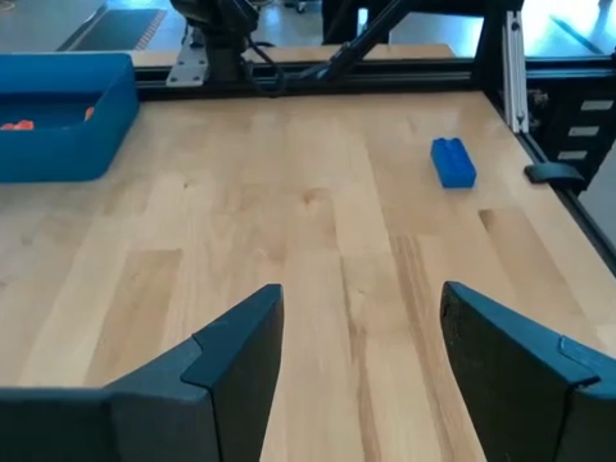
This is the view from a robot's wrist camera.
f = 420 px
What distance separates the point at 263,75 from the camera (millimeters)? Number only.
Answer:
599
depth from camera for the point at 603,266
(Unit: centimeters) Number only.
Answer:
34.8
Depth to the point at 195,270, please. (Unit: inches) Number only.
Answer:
14.1
